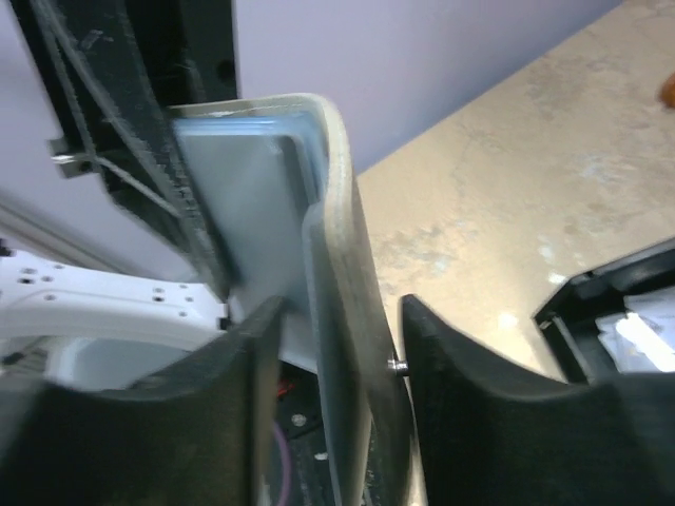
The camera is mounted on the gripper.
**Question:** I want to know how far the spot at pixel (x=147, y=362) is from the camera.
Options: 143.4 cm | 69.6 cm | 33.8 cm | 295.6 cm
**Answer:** 69.6 cm

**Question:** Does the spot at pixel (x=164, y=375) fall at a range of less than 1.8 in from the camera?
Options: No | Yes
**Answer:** No

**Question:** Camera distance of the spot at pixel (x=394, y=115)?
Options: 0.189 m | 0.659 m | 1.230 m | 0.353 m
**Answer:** 0.659 m

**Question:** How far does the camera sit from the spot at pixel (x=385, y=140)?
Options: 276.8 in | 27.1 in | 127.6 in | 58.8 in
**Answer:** 27.1 in

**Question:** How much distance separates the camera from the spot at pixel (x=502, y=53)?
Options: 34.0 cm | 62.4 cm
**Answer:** 62.4 cm

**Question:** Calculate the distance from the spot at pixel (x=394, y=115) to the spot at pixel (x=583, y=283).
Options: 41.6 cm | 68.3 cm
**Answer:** 41.6 cm

